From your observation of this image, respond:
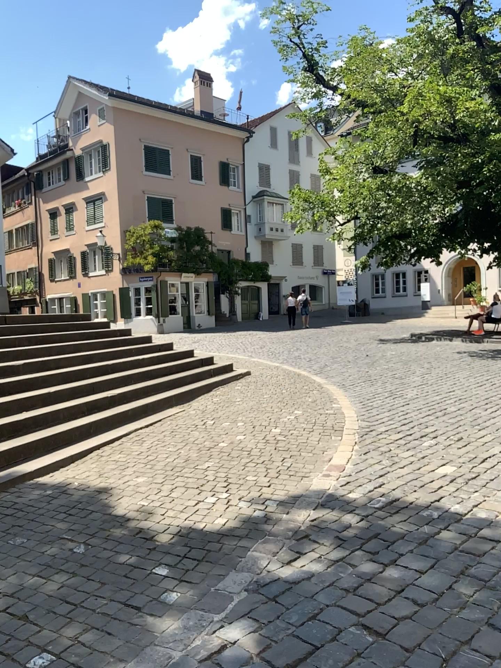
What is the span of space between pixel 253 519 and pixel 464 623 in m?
1.60

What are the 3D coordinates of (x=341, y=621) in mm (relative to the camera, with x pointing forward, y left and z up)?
(2578, -417, -1334)

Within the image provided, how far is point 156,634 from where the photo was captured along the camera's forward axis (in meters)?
2.55

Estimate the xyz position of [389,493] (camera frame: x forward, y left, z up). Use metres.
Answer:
(4.18, -1.03, -1.21)

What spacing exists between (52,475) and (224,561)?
83.0 inches

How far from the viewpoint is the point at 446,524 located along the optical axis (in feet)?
11.7

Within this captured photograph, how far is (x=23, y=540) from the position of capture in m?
3.51

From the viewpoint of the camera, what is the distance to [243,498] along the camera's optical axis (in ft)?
13.7

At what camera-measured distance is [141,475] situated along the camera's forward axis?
4684 millimetres

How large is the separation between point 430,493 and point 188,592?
2.09 metres

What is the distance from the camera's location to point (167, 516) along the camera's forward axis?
12.7 feet

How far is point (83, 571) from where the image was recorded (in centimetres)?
312

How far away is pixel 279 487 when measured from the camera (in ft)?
14.4

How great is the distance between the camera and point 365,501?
160 inches

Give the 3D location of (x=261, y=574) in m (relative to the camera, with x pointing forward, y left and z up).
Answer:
(3.06, -0.05, -1.33)
